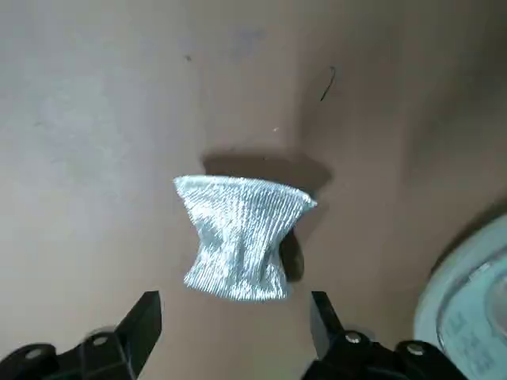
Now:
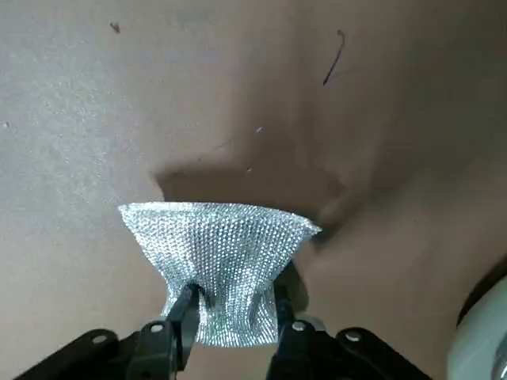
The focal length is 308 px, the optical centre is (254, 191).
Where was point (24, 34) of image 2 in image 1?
[131, 61]
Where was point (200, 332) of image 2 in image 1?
[220, 284]
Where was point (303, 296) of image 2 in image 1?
[301, 266]
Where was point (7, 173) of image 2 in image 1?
[96, 152]
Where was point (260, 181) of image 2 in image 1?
[273, 167]
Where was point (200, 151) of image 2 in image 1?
[233, 143]
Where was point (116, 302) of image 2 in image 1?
[154, 262]
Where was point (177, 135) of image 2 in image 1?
[218, 131]
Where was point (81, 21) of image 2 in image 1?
[167, 54]
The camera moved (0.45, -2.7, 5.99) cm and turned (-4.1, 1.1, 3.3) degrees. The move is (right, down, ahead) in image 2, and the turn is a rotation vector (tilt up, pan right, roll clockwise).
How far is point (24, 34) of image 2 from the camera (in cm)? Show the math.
Match in image 1: (131, 61)
Lens distortion: small
With the camera's turn undone = (131, 61) rotated by (4.1, -1.1, -3.3) degrees = (112, 41)
Disparity in x = 112 - 24 = 88 px
Pixels from centre = 112 - 254 = -142 px
Depth = (focal length * move right - pixels from centre * move ahead) / disparity = (308 * 0.45 - (-142) * 5.99) / 88 = (138.6 - (-850.58)) / 88 = 989.18 / 88 = 11.2 cm
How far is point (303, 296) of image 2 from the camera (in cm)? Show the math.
Match in image 1: (301, 266)
Lens distortion: small
With the camera's turn undone = (301, 266) rotated by (4.1, -1.1, -3.3) degrees = (298, 240)
Disparity in y = 240 - 296 = -56 px
Pixels from centre = 240 - 191 = 49 px
Depth = (focal length * move down - pixels from centre * move ahead) / disparity = (308 * (-2.7) - 49 * 5.99) / (-56) = (-831.6 - 293.51) / (-56) = -1125.11 / (-56) = 20.1 cm
